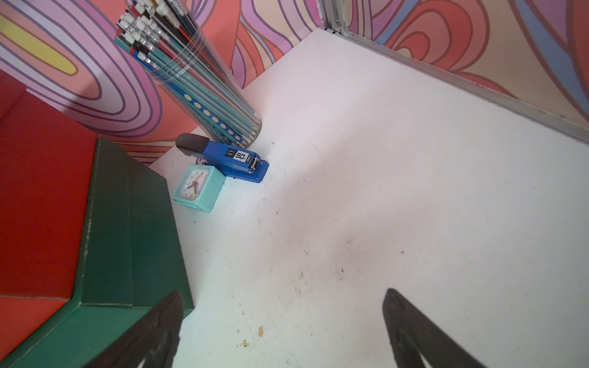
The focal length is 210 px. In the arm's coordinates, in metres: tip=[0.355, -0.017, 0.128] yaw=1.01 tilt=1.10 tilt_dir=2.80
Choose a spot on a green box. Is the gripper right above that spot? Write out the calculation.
Green box: pixel (127, 239)
Spot straight below the gripper: (338, 317)
Error right in the image ~ -0.200 m
Error up in the image ~ 0.065 m
Image right, in the arm's axes = (cos(yaw), sin(yaw)) = (cos(1.01), sin(1.01)) = (0.532, 0.847)
Image up, in the arm's axes = (-sin(yaw), cos(yaw)) = (-0.847, 0.532)
Move = error right * image right + error up * image up = -0.200 * (0.532, 0.847) + 0.065 * (-0.847, 0.532) = (-0.161, -0.135) m
Goal = tip + move = (0.355, -0.017) + (-0.161, -0.135) = (0.194, -0.152) m
Distance to move = sqrt((-0.161)**2 + (-0.135)**2) = 0.210 m
Lined up (within 0.02 m)? 0.210 >= 0.02, so no
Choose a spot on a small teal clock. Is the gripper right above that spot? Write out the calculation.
Small teal clock: pixel (197, 188)
Spot straight below the gripper: (338, 317)
Error right in the image ~ -0.175 m
Error up in the image ~ 0.150 m
Image right, in the arm's axes = (cos(yaw), sin(yaw)) = (cos(1.01), sin(1.01)) = (0.532, 0.847)
Image up, in the arm's axes = (-sin(yaw), cos(yaw)) = (-0.847, 0.532)
Move = error right * image right + error up * image up = -0.175 * (0.532, 0.847) + 0.150 * (-0.847, 0.532) = (-0.220, -0.068) m
Goal = tip + move = (0.355, -0.017) + (-0.220, -0.068) = (0.135, -0.085) m
Distance to move = sqrt((-0.220)**2 + (-0.068)**2) = 0.230 m
Lined up (within 0.02 m)? 0.230 >= 0.02, so no
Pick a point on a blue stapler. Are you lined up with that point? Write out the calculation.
Blue stapler: pixel (229, 159)
Spot straight below the gripper: (338, 317)
Error right in the image ~ -0.116 m
Error up in the image ~ 0.172 m
Image right, in the arm's axes = (cos(yaw), sin(yaw)) = (cos(1.01), sin(1.01)) = (0.532, 0.847)
Image up, in the arm's axes = (-sin(yaw), cos(yaw)) = (-0.847, 0.532)
Move = error right * image right + error up * image up = -0.116 * (0.532, 0.847) + 0.172 * (-0.847, 0.532) = (-0.207, -0.007) m
Goal = tip + move = (0.355, -0.017) + (-0.207, -0.007) = (0.148, -0.024) m
Distance to move = sqrt((-0.207)**2 + (-0.007)**2) = 0.207 m
Lined up (within 0.02 m)? 0.207 >= 0.02, so no
